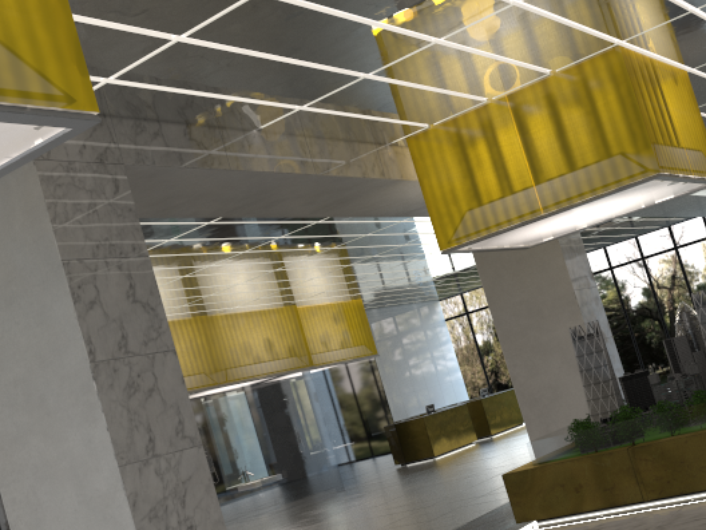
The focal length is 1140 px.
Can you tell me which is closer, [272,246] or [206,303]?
[272,246]

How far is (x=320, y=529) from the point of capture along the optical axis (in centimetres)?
2495

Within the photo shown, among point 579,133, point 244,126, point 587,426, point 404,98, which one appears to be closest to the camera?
point 244,126

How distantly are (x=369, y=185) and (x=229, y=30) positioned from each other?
677cm

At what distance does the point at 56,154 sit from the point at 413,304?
127 feet

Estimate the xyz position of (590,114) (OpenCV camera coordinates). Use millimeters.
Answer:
(2990, -1918, 16306)

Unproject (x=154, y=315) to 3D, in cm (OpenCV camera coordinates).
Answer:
(-197, 49, 1140)

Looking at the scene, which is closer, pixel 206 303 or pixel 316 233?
pixel 316 233

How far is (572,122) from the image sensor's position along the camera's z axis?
53.8 ft

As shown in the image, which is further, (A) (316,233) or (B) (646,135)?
(A) (316,233)

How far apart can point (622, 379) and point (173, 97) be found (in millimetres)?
10928

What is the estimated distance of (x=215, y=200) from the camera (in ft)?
48.7

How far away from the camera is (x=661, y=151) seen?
1629cm

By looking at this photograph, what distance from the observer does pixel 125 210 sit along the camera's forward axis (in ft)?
37.8

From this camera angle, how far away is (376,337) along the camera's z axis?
45.4 metres

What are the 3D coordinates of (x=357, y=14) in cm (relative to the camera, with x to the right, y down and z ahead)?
(1, -236, 1143)

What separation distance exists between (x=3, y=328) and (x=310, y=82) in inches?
178

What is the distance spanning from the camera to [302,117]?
14422 millimetres

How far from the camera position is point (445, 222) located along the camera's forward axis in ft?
56.6

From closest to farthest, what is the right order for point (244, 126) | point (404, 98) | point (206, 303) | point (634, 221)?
1. point (244, 126)
2. point (404, 98)
3. point (206, 303)
4. point (634, 221)

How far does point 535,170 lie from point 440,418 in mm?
25314

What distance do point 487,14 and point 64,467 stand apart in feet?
21.2

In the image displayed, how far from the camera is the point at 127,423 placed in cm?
1051
